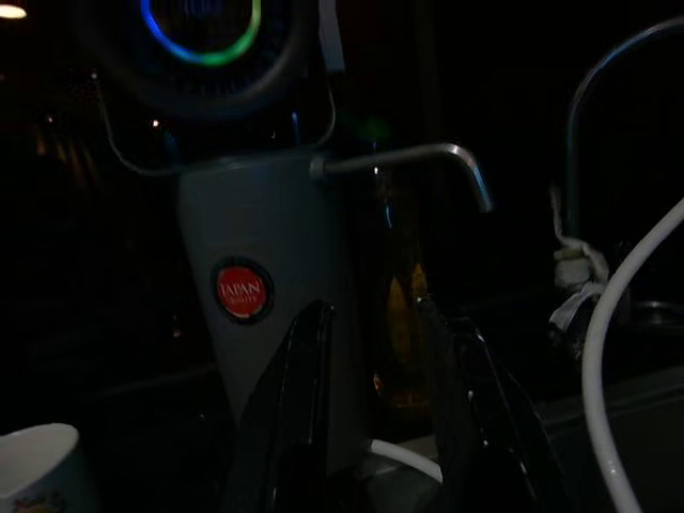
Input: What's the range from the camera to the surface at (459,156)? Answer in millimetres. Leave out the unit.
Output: 233
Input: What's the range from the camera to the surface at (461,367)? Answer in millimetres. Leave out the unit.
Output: 78
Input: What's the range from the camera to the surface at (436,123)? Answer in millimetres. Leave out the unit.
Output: 440
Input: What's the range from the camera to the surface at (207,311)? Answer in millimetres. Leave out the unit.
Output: 321
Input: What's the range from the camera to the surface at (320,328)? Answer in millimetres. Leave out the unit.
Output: 91
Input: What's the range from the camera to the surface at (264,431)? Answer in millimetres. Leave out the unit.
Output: 69
